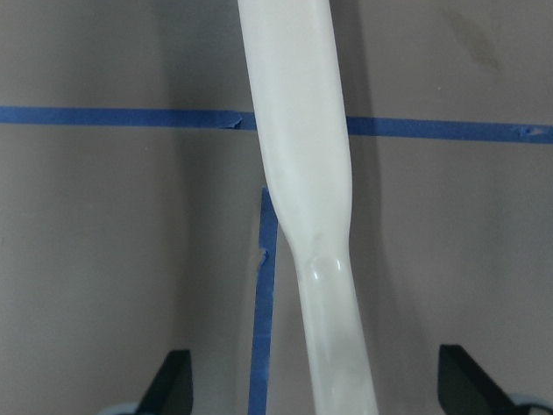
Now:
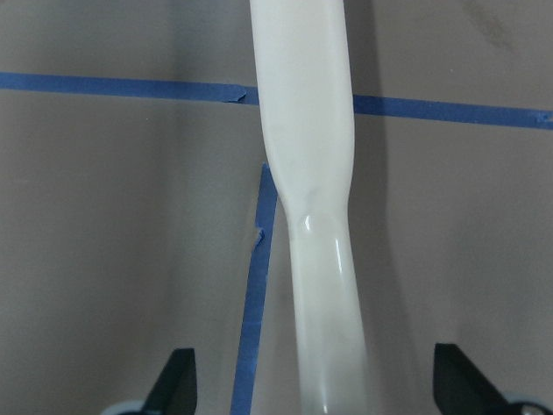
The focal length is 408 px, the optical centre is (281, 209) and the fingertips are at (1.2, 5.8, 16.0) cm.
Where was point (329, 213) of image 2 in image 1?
[333, 256]
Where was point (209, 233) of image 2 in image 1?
[216, 255]
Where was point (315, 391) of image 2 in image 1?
[329, 411]
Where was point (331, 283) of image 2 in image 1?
[338, 322]
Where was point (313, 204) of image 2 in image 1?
[318, 249]
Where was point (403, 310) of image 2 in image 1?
[400, 315]
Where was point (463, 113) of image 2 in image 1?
[450, 130]
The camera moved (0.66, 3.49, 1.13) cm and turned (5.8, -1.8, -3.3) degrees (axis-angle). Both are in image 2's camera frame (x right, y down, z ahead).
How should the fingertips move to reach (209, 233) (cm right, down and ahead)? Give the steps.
Same point in image 1: (216, 255)
Lens distortion: small
Corrected for the turn = (216, 255) rotated by (-5.8, 1.8, 3.3) degrees = (224, 294)
Disparity in y = 294 − 233 = 61 px
Pixels from centre = 294 − 209 = 85 px
Depth = (focal length × move down − pixels from centre × move ahead) / disparity = (408 × 3.49 − 85 × 1.13) / 61 = (1423.92 − 96.05) / 61 = 1327.87 / 61 = 21.8 cm
Right of the camera = (x − centre x) × depth / focal length = (209 − 281) × 21.8 / 408 = -3.8 cm
Down from the camera = (y − centre y) × depth / focal length = (233 − 209) × 21.8 / 408 = 1.3 cm
From the fingertips = (right, down, depth) − fingertips = (-3.8, 1.3, 21.8) − (1.2, 5.8, 16.0) = (-5.0, -4.5, 5.8) cm
Between the fingers? no
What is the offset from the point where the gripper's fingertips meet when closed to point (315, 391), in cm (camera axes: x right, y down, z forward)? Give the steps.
Same point in image 1: (329, 411)
Lens distortion: small
Corrected for the turn = (329, 411) rotated by (-5.8, 1.8, 3.3) degrees = (332, 469)
Disparity in y = 469 − 391 = 78 px
Pixels from centre = 469 − 209 = 260 px
Depth = (focal length × move down − pixels from centre × move ahead) / disparity = (408 × 3.49 − 260 × 1.13) / 78 = (1423.92 − 293.8) / 78 = 1130.12 / 78 = 14.5 cm
Right of the camera = (x − centre x) × depth / focal length = (315 − 281) × 14.5 / 408 = 1.2 cm
Down from the camera = (y − centre y) × depth / focal length = (391 − 209) × 14.5 / 408 = 6.5 cm
From the fingertips = (right, down, depth) − fingertips = (1.2, 6.5, 14.5) − (1.2, 5.8, 16.0) = (0.0, 0.7, -1.5) cm
Between the fingers? yes
